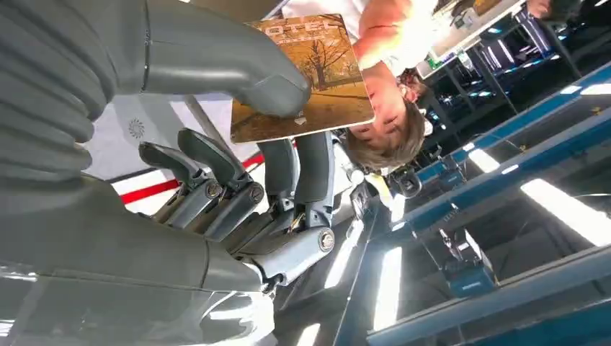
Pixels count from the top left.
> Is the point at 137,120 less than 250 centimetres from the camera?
Yes.
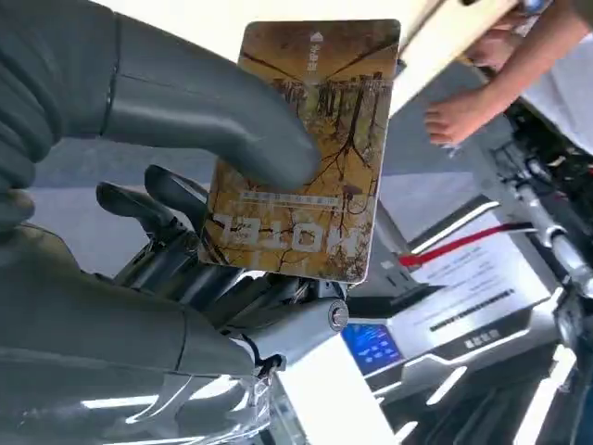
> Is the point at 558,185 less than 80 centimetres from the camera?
No.
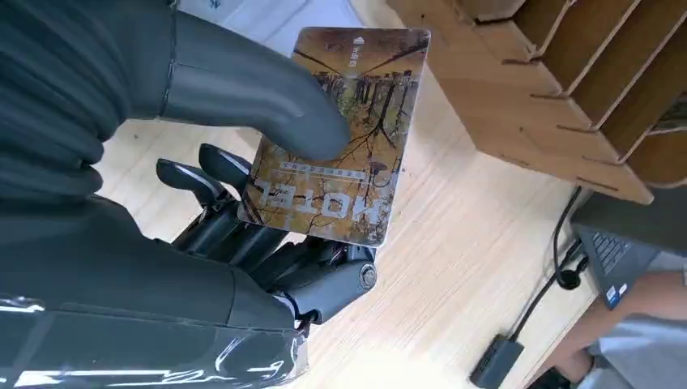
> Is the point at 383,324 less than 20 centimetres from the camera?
No.
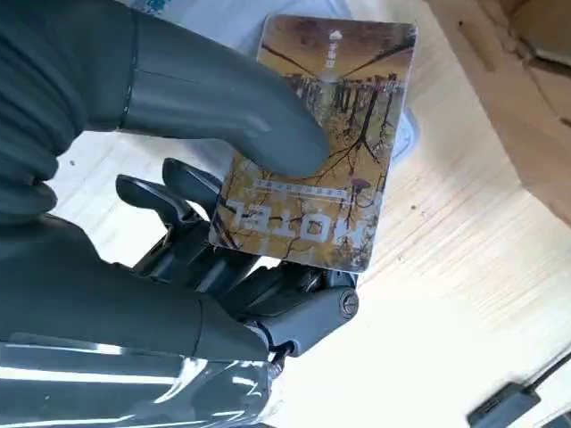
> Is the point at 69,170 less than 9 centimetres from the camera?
No.
